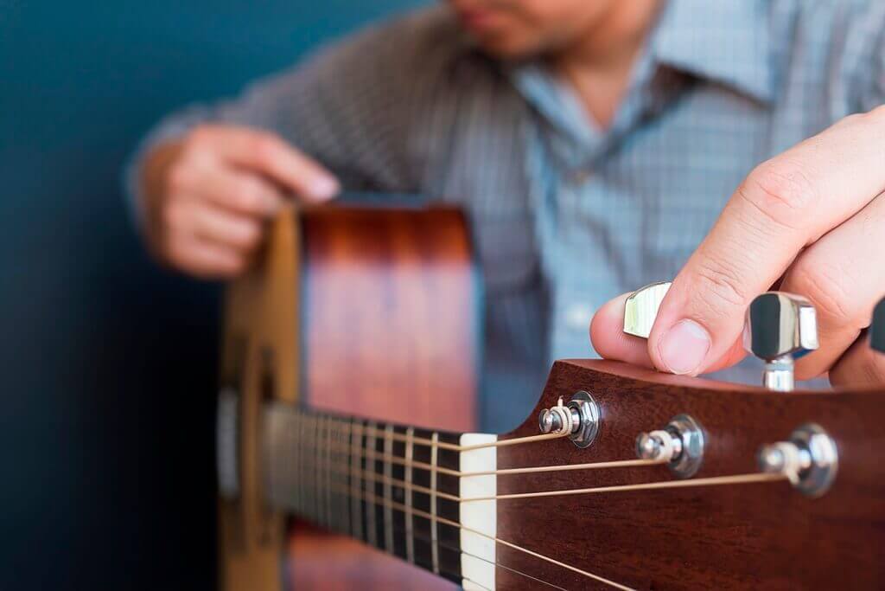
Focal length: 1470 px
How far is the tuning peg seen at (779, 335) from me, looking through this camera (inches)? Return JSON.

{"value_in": 14.7}

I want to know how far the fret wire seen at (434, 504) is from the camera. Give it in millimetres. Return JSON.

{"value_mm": 471}

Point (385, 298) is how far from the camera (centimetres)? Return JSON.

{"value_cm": 69.6}

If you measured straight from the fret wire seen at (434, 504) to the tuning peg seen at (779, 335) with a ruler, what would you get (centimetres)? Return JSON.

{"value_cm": 14.3}

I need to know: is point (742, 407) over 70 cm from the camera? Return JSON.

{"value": false}

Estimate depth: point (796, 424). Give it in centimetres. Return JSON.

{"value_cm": 35.7}

